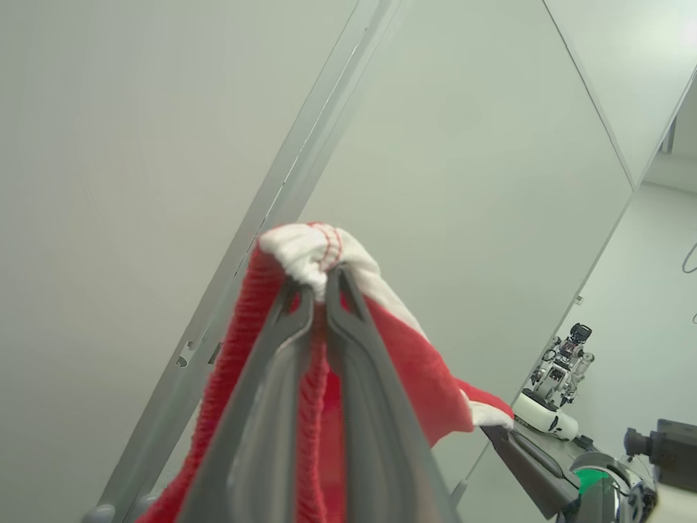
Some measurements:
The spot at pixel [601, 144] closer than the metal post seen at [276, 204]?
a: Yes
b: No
b
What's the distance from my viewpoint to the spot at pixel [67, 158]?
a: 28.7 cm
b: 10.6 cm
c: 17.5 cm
a
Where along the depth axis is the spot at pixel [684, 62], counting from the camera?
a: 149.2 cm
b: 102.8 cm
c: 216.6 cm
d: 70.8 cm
b
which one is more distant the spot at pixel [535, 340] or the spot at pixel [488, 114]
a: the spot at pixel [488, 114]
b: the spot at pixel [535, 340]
b
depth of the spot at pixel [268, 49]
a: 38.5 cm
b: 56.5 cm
a
